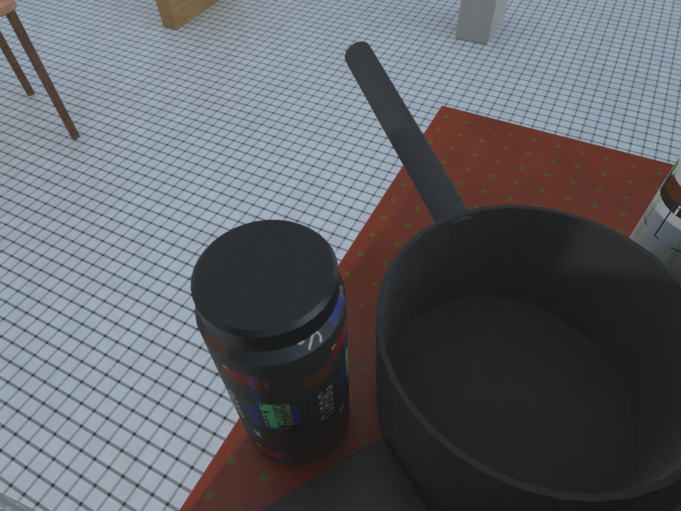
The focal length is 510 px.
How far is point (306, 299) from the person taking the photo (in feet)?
0.658

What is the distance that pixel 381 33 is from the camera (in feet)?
7.067

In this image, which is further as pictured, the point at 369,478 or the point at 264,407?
the point at 369,478

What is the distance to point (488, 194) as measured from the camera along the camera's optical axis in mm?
455

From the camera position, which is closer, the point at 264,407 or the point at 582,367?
the point at 264,407

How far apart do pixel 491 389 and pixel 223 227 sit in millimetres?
1219

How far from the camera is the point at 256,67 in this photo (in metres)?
2.010

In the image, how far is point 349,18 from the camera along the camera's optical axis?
225.2 cm

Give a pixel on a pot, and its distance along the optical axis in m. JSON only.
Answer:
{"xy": [521, 347], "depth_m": 0.351}

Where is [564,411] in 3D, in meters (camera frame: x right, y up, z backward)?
(0.142, -0.099, -0.321)

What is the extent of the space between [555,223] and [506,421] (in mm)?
127

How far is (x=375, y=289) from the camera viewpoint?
15.41 inches

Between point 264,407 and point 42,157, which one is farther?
point 42,157

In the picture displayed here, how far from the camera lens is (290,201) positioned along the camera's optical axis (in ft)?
4.975

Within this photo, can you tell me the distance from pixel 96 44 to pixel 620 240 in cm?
240.0

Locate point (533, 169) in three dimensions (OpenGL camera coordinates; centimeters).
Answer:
(18.2, 8.1, -47.5)

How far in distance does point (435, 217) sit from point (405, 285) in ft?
0.154

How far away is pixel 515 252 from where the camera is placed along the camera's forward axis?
13.37 inches
